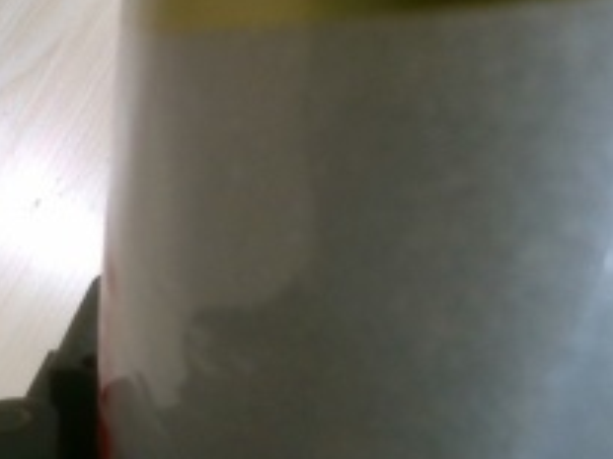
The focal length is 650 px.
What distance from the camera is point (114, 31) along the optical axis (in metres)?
0.321

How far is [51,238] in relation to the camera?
35.7 cm

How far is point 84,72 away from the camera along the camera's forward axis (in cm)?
31.0

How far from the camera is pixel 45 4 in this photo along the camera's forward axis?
0.254 m

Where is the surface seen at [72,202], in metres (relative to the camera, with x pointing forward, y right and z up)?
(0.362, -0.136, 0.016)

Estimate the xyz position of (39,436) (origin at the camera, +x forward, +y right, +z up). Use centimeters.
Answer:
(6.9, -3.0, -2.4)

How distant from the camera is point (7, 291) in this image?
33.1cm

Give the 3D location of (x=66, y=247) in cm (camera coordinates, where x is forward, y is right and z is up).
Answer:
(38.4, -14.9, -1.1)

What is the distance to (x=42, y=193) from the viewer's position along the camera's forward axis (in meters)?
0.323

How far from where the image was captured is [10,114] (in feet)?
0.866

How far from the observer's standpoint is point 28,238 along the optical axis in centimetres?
33.0

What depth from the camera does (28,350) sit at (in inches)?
15.66
